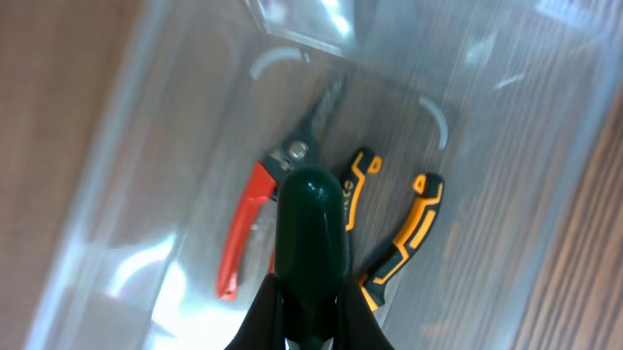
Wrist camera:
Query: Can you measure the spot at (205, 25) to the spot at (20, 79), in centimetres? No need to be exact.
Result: 15
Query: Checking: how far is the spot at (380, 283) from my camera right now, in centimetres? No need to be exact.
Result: 21
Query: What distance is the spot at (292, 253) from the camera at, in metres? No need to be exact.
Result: 0.08
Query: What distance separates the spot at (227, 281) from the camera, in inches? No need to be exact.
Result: 9
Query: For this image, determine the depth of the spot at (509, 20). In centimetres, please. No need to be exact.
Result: 22
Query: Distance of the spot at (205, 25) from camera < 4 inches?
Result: No
